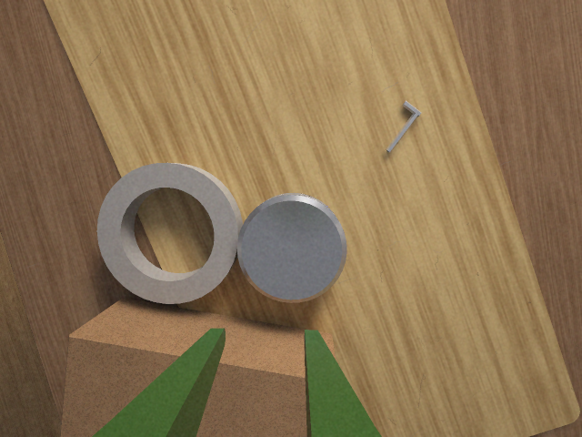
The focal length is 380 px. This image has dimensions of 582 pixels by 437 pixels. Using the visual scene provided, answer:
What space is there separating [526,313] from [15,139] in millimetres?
461

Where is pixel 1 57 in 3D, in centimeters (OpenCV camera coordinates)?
(-24.2, -13.4, 31.6)

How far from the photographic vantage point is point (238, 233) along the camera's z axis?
0.303m

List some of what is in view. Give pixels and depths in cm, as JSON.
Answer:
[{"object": "can", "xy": [292, 248], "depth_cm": 28.8}, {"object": "hex key", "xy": [406, 127], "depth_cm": 30.3}, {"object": "box", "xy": [156, 339], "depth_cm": 27.3}]

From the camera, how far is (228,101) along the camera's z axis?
311mm

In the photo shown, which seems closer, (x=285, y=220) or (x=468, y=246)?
(x=285, y=220)

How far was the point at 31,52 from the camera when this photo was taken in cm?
31.4

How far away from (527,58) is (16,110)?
0.421 m

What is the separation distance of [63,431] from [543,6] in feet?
1.564

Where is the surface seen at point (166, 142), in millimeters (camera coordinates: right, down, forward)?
(-104, -64, 317)

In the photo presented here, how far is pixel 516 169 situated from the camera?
310 millimetres

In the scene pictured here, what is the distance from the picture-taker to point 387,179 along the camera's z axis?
313 millimetres

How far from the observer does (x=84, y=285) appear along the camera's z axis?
0.338 m

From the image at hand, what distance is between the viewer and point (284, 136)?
312 millimetres

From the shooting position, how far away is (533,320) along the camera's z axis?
12.72 inches

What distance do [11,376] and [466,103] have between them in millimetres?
1708

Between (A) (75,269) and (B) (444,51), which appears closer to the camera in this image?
(B) (444,51)
